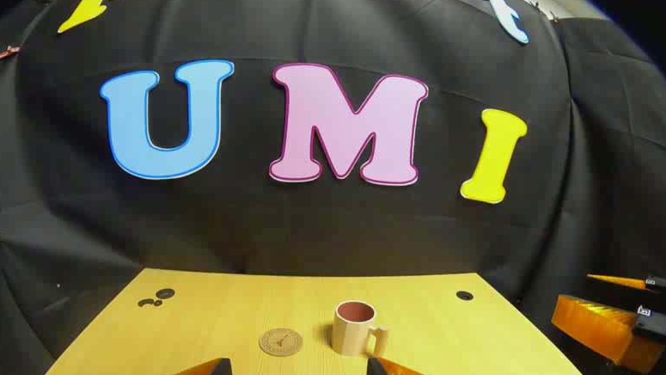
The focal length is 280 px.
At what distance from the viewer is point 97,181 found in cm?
53.5

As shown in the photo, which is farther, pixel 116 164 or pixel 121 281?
pixel 121 281

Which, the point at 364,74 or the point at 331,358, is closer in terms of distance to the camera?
the point at 331,358

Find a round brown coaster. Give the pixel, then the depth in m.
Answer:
(280, 342), 0.446 m

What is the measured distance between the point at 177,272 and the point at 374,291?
593 millimetres

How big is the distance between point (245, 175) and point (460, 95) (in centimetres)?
58.8

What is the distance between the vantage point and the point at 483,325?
0.532 m

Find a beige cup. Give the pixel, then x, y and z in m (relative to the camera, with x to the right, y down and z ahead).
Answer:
[357, 328], at (0.048, 0.273, 0.419)

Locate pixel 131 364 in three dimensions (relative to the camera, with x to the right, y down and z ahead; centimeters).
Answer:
(-36.9, 34.8, 29.9)

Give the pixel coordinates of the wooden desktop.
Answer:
(201, 329)

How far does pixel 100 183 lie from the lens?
0.540 meters

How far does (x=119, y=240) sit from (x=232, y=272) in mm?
368

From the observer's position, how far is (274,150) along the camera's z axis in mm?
604

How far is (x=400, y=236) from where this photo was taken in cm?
74.3

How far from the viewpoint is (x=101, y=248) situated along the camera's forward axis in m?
0.583

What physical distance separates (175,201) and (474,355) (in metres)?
0.807

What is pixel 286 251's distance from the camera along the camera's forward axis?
0.717m

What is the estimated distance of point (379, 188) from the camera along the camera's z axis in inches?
26.71

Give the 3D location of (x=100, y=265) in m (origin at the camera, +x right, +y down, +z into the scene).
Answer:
(-0.699, 0.227, 0.580)

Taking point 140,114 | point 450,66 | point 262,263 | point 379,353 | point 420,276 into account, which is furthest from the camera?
point 420,276
